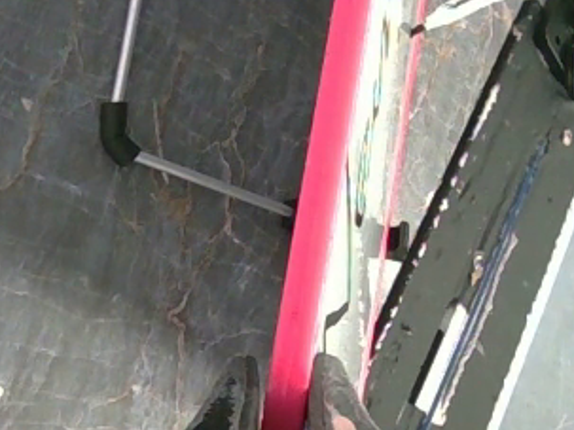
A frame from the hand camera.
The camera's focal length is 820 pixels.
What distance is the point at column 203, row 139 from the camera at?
36.2 centimeters or so.

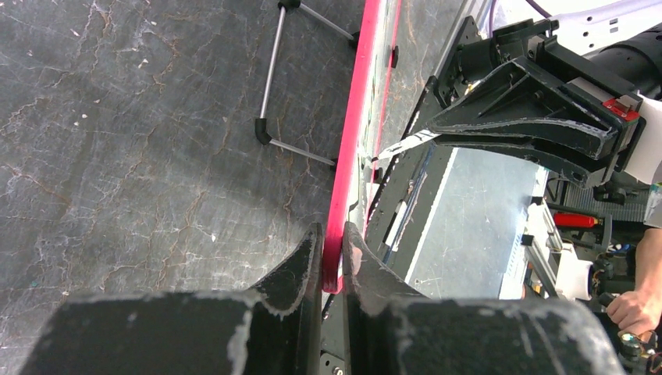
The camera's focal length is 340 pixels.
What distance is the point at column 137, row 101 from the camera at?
25.5 centimeters or so.

